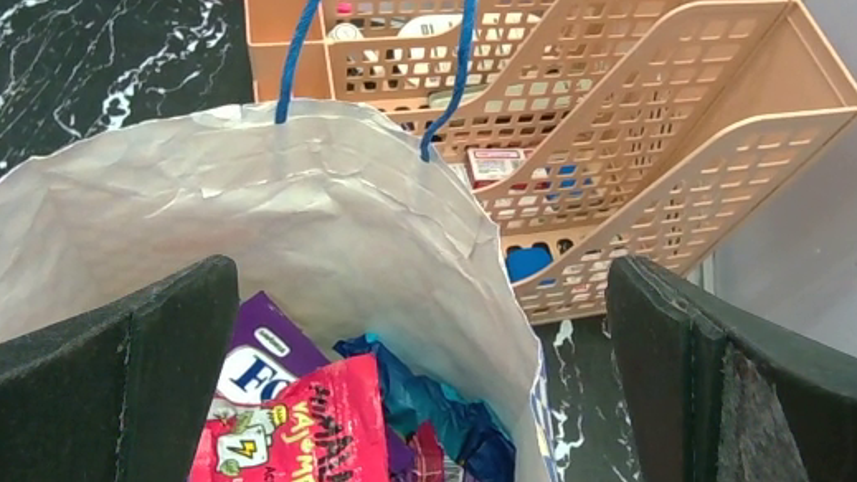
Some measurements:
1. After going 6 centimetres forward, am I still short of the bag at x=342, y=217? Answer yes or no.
yes
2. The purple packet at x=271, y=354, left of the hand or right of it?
That's left.
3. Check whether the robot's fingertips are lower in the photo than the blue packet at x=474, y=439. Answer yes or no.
No.
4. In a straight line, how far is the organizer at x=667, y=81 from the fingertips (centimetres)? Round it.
Approximately 32 centimetres.
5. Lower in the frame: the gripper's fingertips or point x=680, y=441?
Point x=680, y=441 is lower in the frame.
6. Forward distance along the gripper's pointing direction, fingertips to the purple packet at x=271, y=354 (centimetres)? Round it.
Close to 8 centimetres.
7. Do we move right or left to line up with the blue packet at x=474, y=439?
Hmm, right.
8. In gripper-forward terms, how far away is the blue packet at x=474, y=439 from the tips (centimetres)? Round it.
5 centimetres or so.
